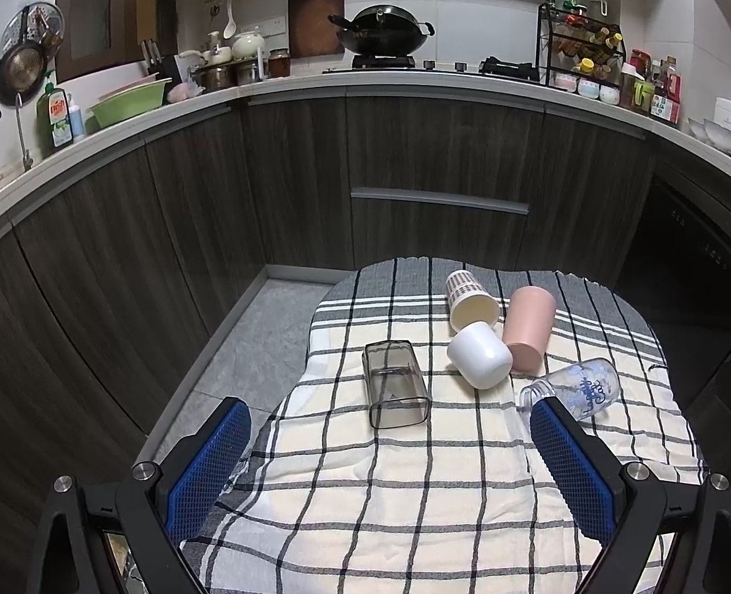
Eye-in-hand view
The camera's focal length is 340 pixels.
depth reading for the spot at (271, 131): 40.2 in
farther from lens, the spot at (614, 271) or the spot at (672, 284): the spot at (614, 271)
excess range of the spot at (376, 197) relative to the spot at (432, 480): 30.8 in
